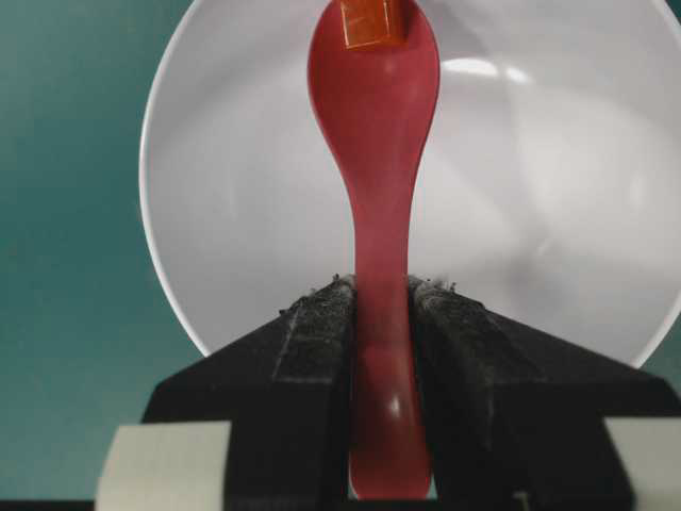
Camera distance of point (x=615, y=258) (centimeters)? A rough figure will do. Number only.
19

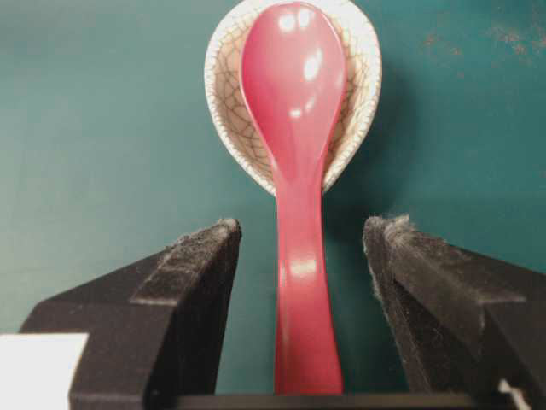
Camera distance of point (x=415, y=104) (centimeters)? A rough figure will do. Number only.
22

